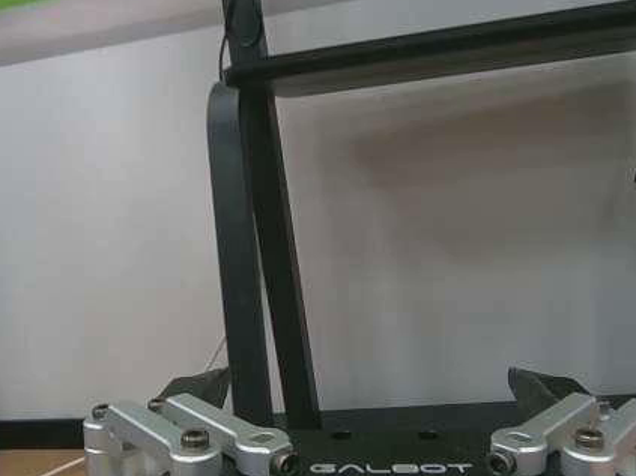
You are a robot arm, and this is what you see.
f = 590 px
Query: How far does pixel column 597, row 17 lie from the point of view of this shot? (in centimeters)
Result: Close to 51.2 centimeters.
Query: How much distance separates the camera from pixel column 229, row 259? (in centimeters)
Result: That's 64.3 centimeters.
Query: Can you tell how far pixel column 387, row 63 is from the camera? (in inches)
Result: Around 23.0 inches.
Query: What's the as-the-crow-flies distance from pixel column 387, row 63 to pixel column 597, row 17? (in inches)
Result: My estimate is 7.7 inches.
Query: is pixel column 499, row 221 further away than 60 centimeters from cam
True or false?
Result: true
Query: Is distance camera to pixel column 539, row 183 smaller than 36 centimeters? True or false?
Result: false
